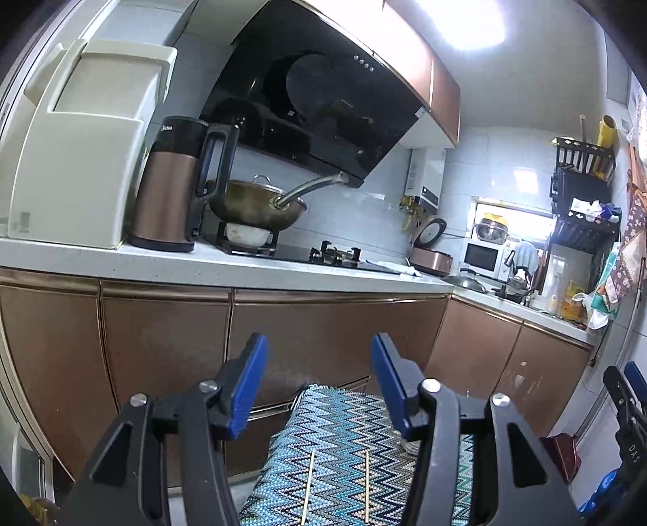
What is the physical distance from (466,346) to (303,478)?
3.674 feet

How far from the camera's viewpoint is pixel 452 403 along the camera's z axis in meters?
0.07

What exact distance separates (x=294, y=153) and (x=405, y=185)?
98.4cm

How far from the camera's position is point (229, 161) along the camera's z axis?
409 millimetres

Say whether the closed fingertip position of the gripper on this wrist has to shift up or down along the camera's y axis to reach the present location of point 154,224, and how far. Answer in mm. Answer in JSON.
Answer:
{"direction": "up", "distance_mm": 122}

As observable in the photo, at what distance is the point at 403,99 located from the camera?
87.8 cm

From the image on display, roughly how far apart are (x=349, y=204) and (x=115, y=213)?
122.0cm

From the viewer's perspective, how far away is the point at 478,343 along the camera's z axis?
1.06 m

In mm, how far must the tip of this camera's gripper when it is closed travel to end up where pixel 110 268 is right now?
372

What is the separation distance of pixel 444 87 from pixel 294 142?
3.352 ft

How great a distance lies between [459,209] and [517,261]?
71.0cm

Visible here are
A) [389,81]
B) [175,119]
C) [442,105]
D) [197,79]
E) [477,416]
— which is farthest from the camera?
[442,105]

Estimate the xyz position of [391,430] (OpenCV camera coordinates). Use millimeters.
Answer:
(182, 402, 521)

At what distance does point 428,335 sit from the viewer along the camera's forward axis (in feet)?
3.81

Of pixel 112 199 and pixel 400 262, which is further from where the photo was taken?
pixel 400 262

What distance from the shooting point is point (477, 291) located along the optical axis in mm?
1118

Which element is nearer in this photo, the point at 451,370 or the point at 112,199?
the point at 112,199

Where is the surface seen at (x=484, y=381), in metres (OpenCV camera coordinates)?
(0.864, 0.571, 1.002)

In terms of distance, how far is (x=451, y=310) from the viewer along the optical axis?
121.2 cm

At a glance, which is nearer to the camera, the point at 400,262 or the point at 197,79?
the point at 197,79

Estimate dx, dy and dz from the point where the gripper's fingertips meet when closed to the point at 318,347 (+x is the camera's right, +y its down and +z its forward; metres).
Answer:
(-0.004, 0.169, 0.523)

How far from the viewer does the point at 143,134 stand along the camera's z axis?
1.020ft

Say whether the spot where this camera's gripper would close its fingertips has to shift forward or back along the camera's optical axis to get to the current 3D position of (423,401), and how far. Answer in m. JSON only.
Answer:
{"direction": "back", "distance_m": 0.055}

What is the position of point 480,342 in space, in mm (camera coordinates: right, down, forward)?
(835, 363, 1060)

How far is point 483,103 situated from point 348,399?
2075 millimetres

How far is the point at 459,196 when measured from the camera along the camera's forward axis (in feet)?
5.58

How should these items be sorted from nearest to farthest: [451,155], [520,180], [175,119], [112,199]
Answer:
[112,199]
[175,119]
[520,180]
[451,155]
